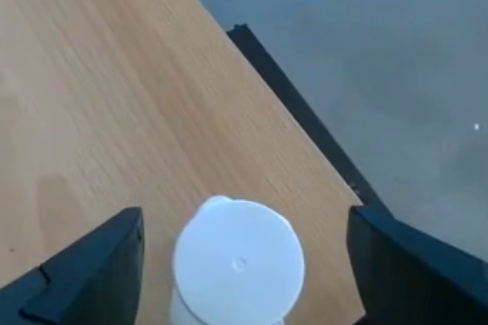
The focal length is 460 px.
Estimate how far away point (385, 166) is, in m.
1.284
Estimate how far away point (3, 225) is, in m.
0.223
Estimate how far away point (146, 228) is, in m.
0.224
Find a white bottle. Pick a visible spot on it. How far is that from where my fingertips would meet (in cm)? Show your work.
Where the fingertips would meet: at (253, 224), depth ≈ 10.9 cm
White bottle: at (239, 258), depth ≈ 13.5 cm
Forward = object depth - fingertip depth = 13.5 - 10.9 = 2.6 cm
Right of the fingertips ≈ -0.2 cm
Down from the fingertips ≈ 1.4 cm
Straight-line distance = √(forward² + right² + down²) = √(2.6² + (-0.2)² + 1.4²) = 3.0 cm
